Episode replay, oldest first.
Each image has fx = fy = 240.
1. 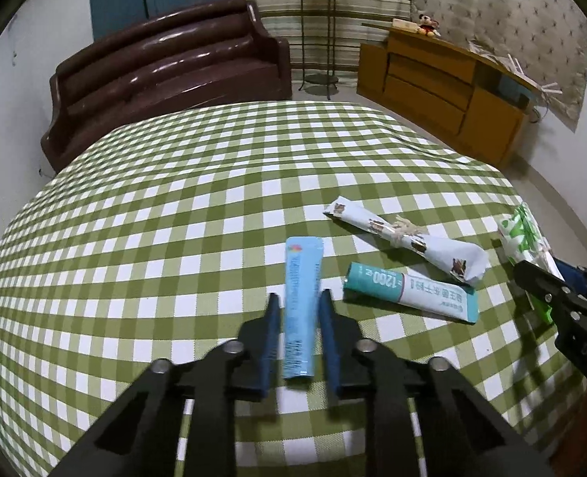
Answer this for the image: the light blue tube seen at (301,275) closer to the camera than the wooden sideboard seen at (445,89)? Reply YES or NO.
YES
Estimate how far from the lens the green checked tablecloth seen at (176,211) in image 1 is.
176 mm
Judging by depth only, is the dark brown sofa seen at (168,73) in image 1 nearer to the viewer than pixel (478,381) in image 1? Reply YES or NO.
NO
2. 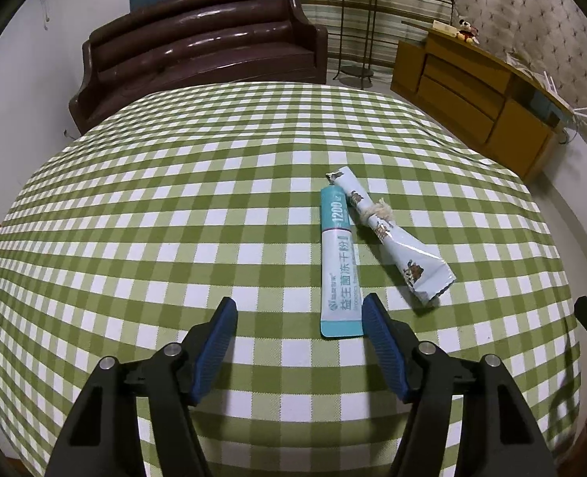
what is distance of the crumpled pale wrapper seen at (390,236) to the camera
131 mm
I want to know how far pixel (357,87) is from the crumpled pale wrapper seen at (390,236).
1971 mm
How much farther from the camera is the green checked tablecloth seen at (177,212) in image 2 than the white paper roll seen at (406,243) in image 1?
26 mm
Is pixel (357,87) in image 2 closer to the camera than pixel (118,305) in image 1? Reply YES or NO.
NO
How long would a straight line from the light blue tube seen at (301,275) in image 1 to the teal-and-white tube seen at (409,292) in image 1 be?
59 mm
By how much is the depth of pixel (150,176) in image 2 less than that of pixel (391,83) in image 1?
1196 mm
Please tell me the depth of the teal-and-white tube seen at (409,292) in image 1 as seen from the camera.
115 mm
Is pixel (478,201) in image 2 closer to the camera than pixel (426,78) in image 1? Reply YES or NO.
YES
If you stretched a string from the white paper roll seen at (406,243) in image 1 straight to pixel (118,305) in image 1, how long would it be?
189 mm
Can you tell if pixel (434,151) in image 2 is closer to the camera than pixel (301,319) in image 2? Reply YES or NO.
NO
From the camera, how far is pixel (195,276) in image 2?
131 mm
